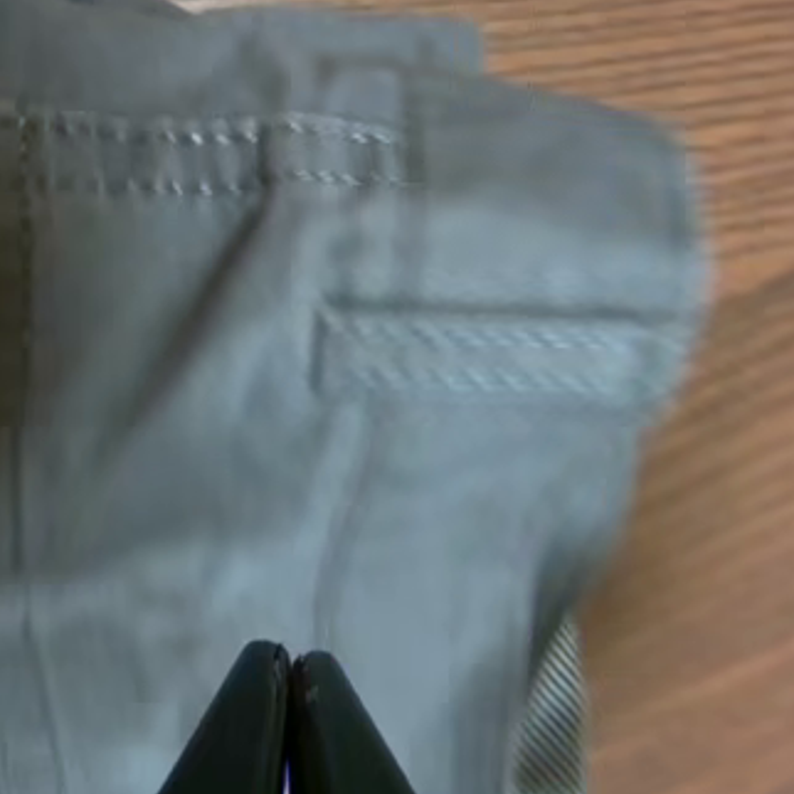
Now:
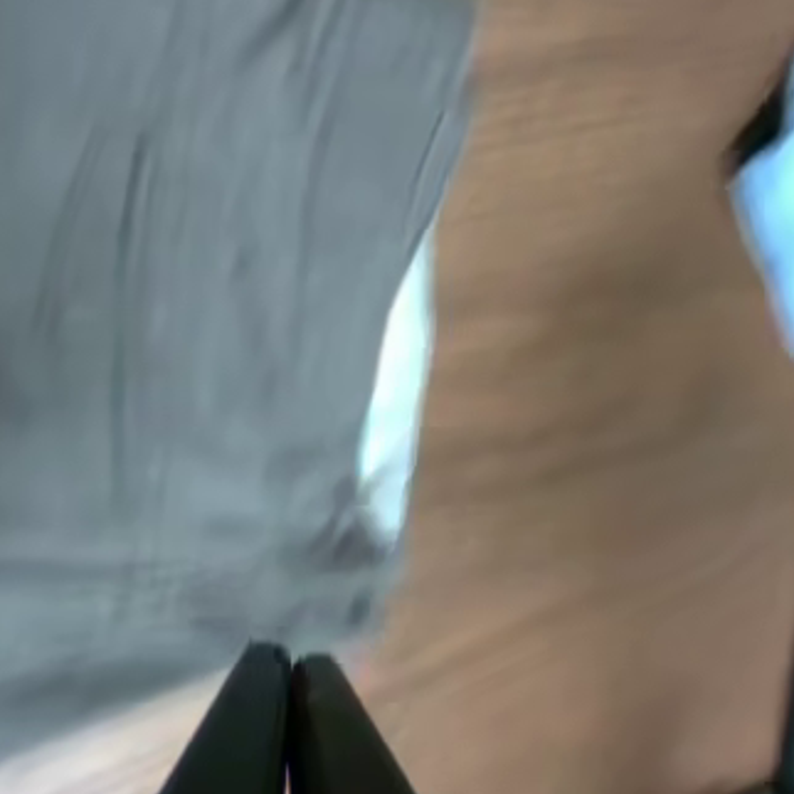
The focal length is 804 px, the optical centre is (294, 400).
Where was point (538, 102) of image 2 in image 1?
[748, 363]
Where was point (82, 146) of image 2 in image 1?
[20, 615]
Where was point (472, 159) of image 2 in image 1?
[656, 468]
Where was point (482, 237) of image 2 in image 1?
[674, 575]
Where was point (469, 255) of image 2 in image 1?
[657, 603]
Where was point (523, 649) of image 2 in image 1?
out of view
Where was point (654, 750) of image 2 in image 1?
out of view
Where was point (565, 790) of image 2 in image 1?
out of view
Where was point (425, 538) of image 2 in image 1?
out of view
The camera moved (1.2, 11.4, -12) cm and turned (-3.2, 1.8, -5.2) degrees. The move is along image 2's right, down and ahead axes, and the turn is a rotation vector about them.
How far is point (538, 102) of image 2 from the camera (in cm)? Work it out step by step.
Match in image 1: (748, 363)
Lens distortion: small
Without the rotation = (748, 363) rotated by (3.2, -1.8, 5.2) degrees = (720, 359)
Disparity in y = 359 - 102 = 257 px
Pixels from centre = 359 - 400 = -41 px
Depth = (focal length · move down - pixels from centre · move ahead) / disparity = (804 · 11.4 - (-41) · (-12)) / 257 = (9165.6 - 492) / 257 = 8673.6 / 257 = 33.7 cm
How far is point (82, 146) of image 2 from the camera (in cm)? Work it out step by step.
Match in image 1: (20, 615)
Lens distortion: small
Without the rotation = (20, 615) rotated by (3.2, -1.8, 5.2) degrees = (-21, 543)
Disparity in y = 543 - 146 = 397 px
Pixels from centre = 543 - 400 = 143 px
Depth = (focal length · move down - pixels from centre · move ahead) / disparity = (804 · 11.4 - 143 · (-12)) / 397 = (9165.6 - (-1716)) / 397 = 10881.6 / 397 = 27.4 cm
